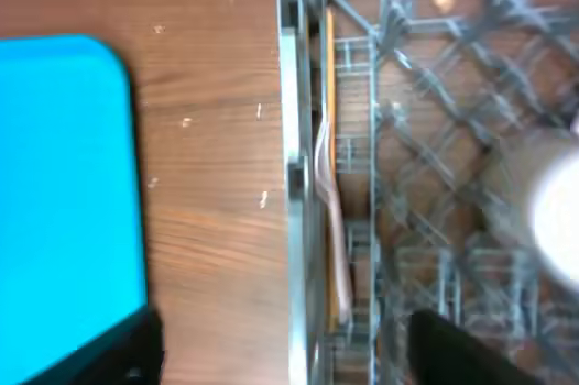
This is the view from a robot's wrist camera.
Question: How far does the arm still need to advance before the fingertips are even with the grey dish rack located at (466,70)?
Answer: 20.6 centimeters

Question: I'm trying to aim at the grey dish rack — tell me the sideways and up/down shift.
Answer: Right 13.3 centimeters, then up 4.5 centimeters

